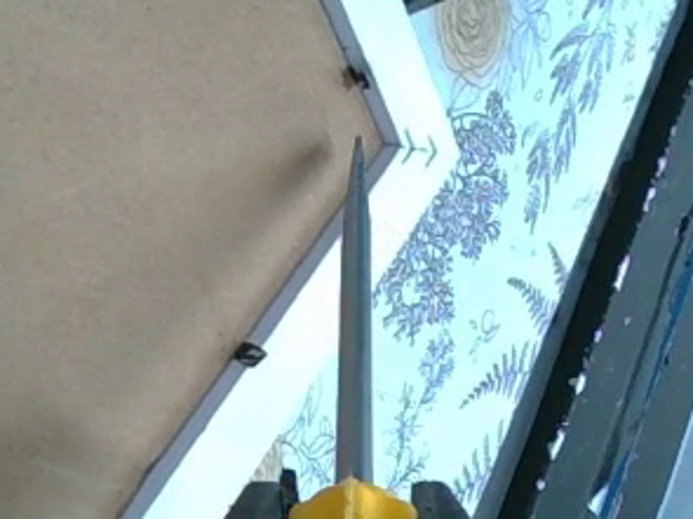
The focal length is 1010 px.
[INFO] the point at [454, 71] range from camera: 11.0 inches
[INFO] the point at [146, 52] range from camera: 6.6 inches
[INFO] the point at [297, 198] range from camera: 7.9 inches
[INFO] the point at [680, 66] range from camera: 16.7 inches
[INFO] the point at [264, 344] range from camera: 7.5 inches
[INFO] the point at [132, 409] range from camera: 6.8 inches
